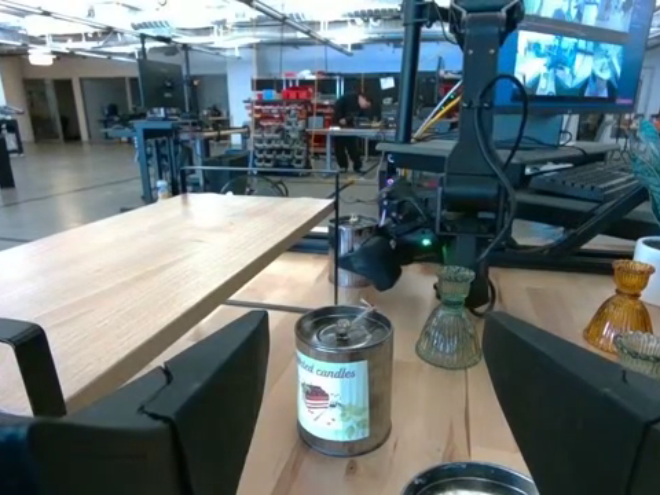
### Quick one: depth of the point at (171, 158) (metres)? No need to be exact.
Close to 3.50 m.

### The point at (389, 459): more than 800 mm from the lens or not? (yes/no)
no

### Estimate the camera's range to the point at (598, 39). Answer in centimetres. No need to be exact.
Roughly 102 cm from the viewpoint.

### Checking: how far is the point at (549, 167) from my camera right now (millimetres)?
895 mm, roughly.

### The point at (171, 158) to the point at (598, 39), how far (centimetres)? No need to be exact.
approx 311 cm

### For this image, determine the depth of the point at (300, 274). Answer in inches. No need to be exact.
Somewhere near 26 in.

